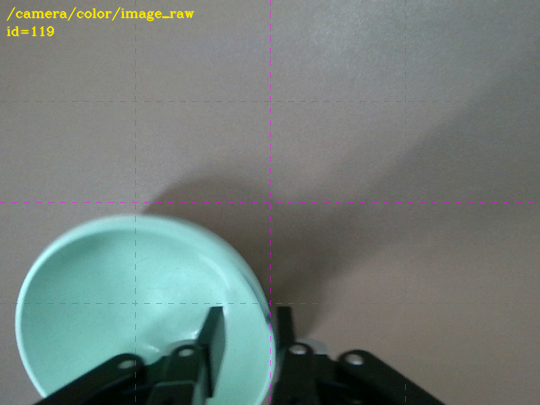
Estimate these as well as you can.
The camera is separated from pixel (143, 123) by 19.6 cm.
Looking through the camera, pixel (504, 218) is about 19.1 cm away.
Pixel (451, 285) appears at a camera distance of 20.2 cm.
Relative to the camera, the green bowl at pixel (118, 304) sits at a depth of 18.7 cm.
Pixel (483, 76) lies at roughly 17.7 cm from the camera.
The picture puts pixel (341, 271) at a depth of 20.6 cm.
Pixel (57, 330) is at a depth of 16.5 cm.
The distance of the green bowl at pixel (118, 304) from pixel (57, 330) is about 3.1 cm.
